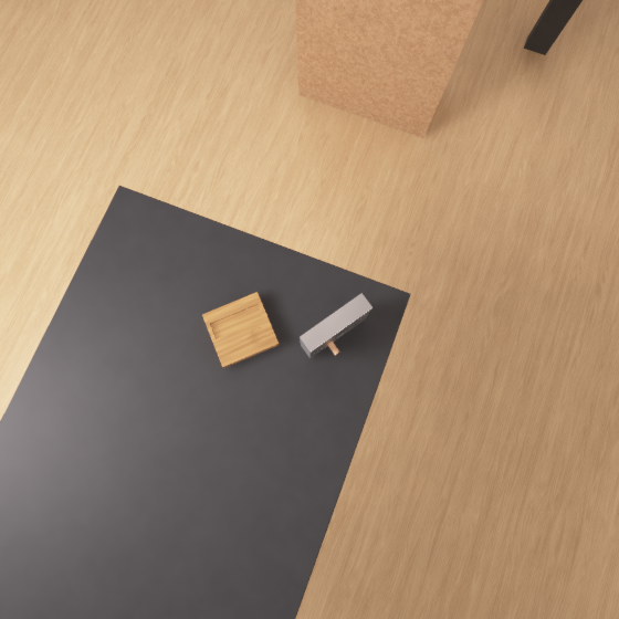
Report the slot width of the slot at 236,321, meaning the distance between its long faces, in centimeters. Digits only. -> 3.4
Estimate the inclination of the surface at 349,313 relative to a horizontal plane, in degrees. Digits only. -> 1
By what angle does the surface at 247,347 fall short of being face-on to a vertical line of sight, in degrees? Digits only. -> 0
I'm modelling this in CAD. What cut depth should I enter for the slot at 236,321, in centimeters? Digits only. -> 0.5
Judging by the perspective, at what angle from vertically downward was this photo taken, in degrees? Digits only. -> 11
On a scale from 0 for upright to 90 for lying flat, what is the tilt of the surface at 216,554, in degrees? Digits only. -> 90
